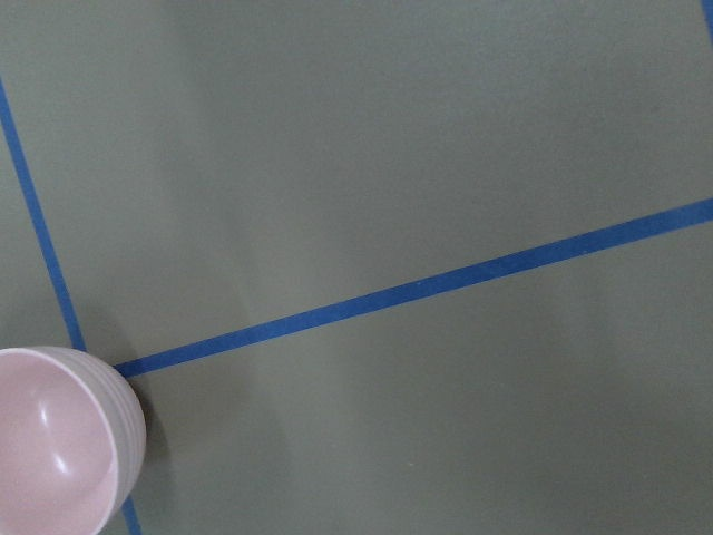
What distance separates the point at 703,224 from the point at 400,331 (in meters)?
0.158

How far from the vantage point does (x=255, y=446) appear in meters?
0.318

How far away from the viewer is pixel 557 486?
10.77 inches

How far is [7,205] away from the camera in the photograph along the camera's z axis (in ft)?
1.149

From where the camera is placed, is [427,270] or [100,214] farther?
[100,214]

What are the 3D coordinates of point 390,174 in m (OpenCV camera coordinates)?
(0.018, -0.050, 0.281)

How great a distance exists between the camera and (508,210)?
10.49 inches

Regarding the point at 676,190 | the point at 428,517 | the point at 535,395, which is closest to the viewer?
the point at 676,190

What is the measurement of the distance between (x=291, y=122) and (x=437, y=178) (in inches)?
3.52

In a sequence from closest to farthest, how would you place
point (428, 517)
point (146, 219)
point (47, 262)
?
point (428, 517) < point (146, 219) < point (47, 262)

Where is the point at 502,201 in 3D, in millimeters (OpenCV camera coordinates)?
(76, -33, 267)

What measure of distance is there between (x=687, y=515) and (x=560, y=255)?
14.6 cm

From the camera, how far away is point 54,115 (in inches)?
13.11

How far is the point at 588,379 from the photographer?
26.4cm

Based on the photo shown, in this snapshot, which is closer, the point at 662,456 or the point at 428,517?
the point at 662,456

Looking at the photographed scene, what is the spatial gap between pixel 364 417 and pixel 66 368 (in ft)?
0.540

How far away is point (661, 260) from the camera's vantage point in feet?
0.820

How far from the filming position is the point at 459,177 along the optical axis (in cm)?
27.1

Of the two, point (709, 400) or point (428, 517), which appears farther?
point (428, 517)

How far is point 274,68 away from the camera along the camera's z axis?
29.2cm

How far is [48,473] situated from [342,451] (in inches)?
7.48

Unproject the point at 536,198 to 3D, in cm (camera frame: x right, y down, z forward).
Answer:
(9.2, -3.4, 26.2)

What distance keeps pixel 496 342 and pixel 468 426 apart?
0.050m
